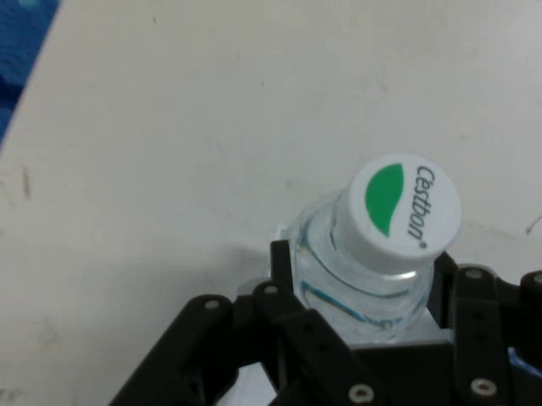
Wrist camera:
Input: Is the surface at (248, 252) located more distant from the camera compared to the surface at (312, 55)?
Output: no
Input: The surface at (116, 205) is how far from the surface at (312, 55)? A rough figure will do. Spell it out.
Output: twenty-four centimetres
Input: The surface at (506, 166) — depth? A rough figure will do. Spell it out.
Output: forty-six centimetres
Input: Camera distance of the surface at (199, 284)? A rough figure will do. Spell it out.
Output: forty-one centimetres
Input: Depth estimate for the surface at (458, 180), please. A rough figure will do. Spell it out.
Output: forty-five centimetres
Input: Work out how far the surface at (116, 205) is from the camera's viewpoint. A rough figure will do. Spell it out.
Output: forty-four centimetres
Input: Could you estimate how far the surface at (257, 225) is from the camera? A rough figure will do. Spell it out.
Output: forty-three centimetres
